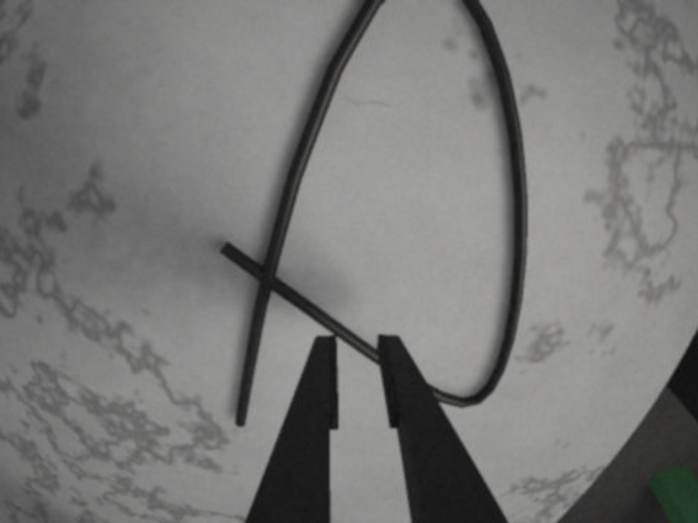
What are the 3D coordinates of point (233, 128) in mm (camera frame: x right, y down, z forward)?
(-39, -46, 123)

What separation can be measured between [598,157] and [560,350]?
0.09 meters

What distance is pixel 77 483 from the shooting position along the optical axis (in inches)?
8.23

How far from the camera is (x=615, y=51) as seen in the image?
0.372 feet

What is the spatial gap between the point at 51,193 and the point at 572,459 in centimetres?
33.0

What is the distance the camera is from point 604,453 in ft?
0.69

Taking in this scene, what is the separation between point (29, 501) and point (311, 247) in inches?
15.64

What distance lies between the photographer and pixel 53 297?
0.15 metres

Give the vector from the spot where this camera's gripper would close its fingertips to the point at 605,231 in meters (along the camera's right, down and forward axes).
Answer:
(0.110, -0.041, 0.010)

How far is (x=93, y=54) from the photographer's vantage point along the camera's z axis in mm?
107

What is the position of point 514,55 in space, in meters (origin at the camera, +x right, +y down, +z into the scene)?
(0.060, -0.073, 0.116)

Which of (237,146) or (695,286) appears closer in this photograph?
(237,146)

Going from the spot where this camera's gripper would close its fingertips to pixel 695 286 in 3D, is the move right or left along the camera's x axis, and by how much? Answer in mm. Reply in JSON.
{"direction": "right", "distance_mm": 196}

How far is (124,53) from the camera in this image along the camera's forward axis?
4.29 inches

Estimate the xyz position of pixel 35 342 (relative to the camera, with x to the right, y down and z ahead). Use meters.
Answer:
(-0.168, 0.044, 0.156)

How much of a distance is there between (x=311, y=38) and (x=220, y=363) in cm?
13.7

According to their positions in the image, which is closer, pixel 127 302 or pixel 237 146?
pixel 237 146

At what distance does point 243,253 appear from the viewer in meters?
0.14

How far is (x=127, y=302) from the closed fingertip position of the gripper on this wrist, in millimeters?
101

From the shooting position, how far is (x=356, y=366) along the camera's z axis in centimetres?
16.4

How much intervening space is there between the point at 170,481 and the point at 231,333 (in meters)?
0.14

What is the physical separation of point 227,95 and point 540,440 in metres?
0.24

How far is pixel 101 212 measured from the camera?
0.433 feet
